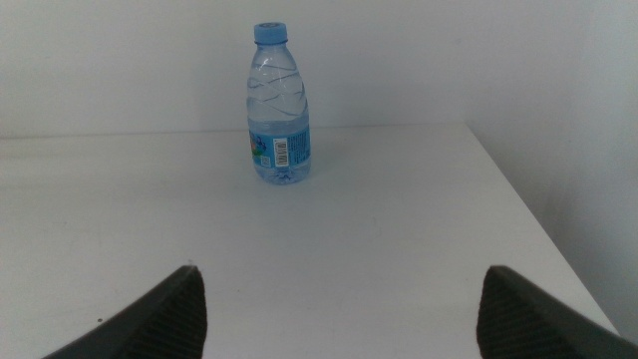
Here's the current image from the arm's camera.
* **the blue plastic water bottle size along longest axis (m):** 0.167
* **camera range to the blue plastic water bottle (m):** 0.461
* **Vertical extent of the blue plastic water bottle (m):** 0.163
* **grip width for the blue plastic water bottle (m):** 0.063
